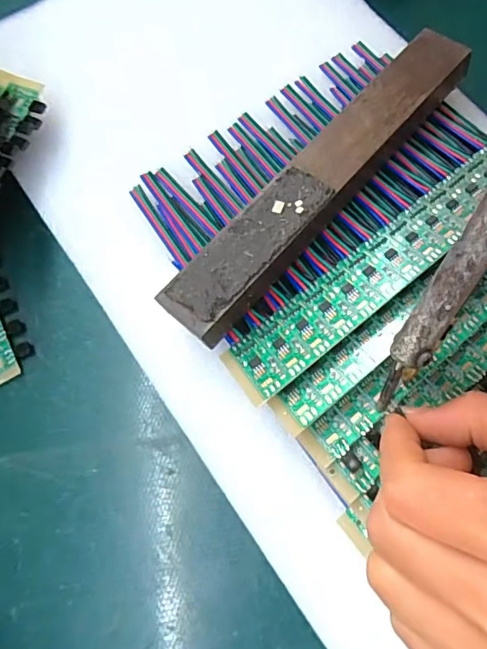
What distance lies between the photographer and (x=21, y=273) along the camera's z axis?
0.867 feet

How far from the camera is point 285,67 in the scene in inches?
9.94

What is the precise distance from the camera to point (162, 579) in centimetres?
21.9

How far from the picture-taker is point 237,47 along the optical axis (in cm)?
25.6

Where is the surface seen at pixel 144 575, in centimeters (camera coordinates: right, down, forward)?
(-3.5, 9.6, 22.1)

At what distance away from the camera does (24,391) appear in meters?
0.248

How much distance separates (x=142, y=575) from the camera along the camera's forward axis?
0.726 feet

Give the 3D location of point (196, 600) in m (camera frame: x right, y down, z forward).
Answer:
(-0.014, 0.105, 0.216)

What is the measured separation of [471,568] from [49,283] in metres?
0.217

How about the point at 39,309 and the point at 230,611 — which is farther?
the point at 39,309

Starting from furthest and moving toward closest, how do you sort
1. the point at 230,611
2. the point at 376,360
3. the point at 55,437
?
the point at 55,437 → the point at 230,611 → the point at 376,360

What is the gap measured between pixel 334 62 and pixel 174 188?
110mm

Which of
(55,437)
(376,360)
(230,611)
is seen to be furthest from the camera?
(55,437)

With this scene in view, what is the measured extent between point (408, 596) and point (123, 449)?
0.431 feet

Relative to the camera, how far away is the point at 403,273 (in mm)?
197

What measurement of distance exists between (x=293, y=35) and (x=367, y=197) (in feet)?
0.352

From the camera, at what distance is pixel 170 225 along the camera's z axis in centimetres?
23.9

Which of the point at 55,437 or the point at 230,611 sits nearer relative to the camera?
the point at 230,611

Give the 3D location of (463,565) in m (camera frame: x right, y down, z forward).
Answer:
(0.060, 0.062, 0.132)

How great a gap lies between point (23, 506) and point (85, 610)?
0.049 metres

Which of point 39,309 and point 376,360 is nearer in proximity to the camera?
point 376,360

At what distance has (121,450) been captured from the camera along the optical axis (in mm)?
234
